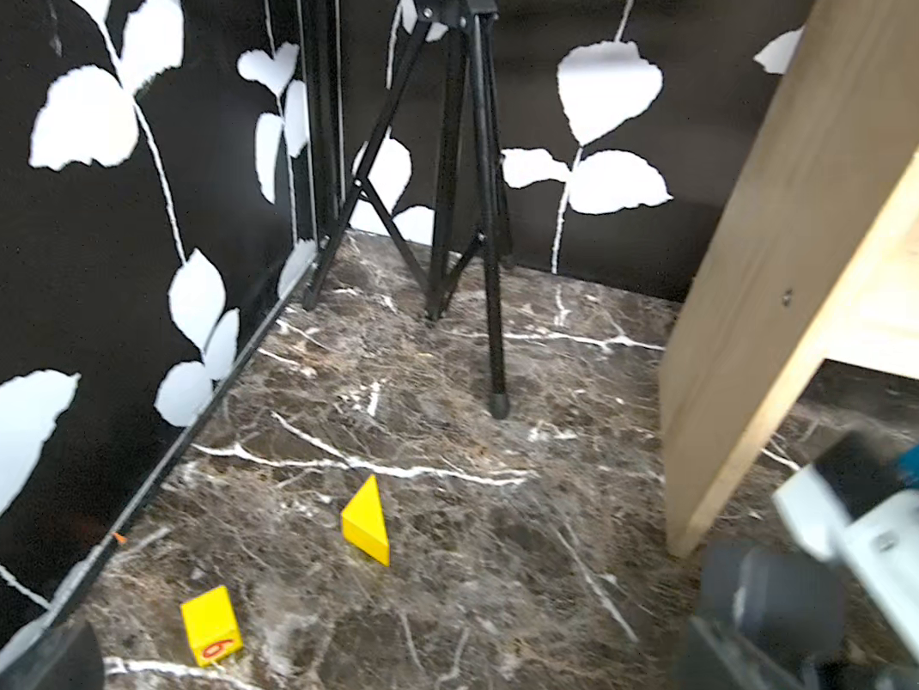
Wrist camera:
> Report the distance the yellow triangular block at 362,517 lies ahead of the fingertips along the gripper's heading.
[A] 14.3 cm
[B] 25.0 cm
B
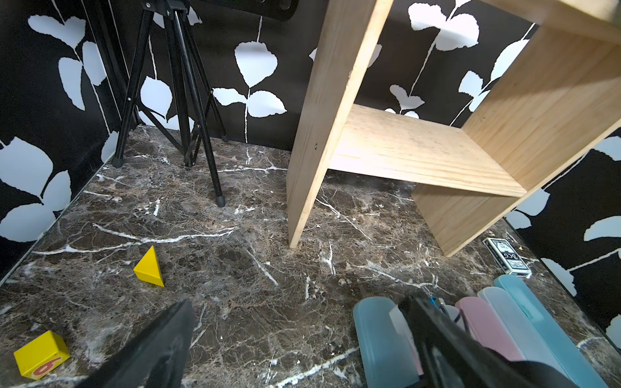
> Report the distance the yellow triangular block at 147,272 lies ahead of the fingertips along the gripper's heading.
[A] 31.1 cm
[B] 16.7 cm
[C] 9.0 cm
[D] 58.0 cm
B
